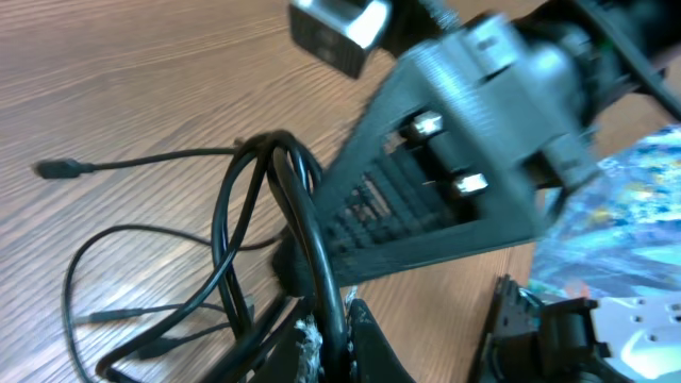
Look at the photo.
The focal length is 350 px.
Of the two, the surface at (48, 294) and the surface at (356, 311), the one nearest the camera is the surface at (356, 311).
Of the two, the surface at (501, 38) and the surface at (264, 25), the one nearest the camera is the surface at (501, 38).
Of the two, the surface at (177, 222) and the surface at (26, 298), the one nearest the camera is the surface at (26, 298).
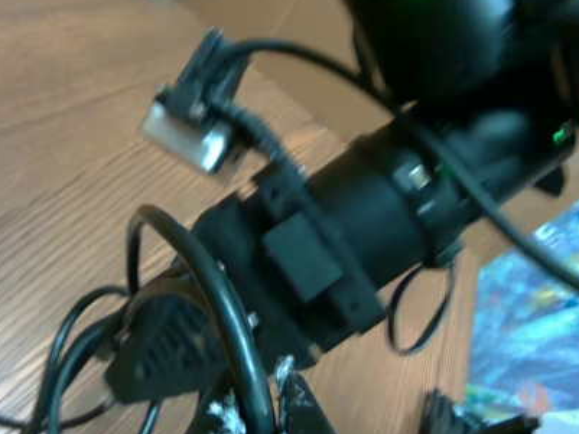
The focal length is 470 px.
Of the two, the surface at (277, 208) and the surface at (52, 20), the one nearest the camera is the surface at (277, 208).
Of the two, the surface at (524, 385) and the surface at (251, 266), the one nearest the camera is the surface at (251, 266).
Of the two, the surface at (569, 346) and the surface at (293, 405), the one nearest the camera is the surface at (293, 405).
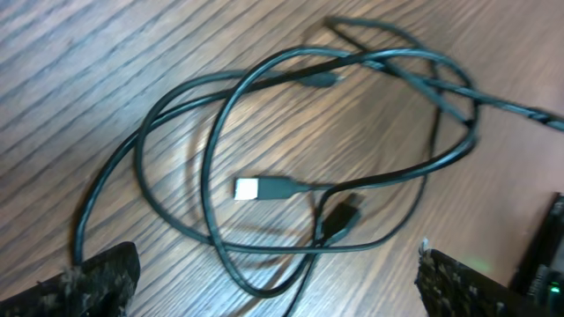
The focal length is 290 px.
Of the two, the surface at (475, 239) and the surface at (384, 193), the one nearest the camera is the surface at (384, 193).
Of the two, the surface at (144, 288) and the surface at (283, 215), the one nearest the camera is the surface at (144, 288).
